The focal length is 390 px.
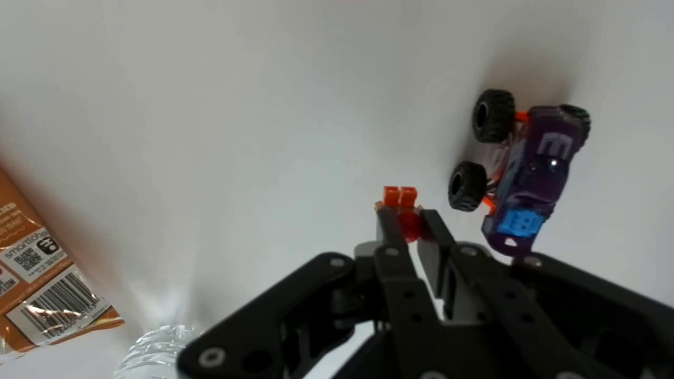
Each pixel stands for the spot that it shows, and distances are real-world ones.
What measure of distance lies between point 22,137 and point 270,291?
0.635ft

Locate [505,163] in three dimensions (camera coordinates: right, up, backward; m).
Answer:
(0.083, 0.014, -0.192)

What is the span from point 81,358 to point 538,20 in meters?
0.348

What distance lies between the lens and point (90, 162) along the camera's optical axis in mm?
215

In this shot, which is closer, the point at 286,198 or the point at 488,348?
the point at 488,348

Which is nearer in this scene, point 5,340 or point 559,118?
point 559,118

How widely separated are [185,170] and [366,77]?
0.113 m

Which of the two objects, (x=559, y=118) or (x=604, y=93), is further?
(x=604, y=93)

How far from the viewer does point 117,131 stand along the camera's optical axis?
21.0 cm

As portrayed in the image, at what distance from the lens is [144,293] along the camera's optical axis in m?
0.247

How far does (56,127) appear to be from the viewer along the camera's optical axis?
0.683 feet

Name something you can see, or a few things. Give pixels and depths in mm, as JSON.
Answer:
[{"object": "toy car", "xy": [539, 162], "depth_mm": 178}, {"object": "orange packet", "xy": [37, 278], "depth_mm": 206}]

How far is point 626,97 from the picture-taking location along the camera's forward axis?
0.210m

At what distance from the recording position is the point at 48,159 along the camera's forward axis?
0.702ft

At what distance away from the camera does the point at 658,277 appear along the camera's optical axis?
0.252 meters

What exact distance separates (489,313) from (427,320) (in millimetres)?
17

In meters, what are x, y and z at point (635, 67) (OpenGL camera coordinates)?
(0.156, 0.066, -0.204)

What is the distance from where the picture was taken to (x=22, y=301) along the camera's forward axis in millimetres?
203
